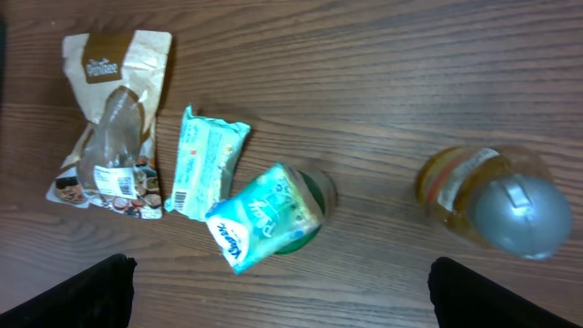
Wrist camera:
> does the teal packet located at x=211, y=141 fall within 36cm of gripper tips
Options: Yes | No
Yes
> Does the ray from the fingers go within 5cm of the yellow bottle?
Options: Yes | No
No
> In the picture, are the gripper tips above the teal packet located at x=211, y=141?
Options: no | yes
no
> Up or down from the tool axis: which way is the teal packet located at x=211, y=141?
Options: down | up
down
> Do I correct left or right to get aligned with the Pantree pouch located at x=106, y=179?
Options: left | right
left
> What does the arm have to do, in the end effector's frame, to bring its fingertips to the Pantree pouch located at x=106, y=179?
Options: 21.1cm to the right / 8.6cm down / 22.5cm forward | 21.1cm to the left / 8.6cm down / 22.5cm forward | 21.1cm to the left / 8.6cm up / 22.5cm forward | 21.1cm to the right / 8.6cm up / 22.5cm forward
21.1cm to the left / 8.6cm down / 22.5cm forward
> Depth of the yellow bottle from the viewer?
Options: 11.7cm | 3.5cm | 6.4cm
11.7cm
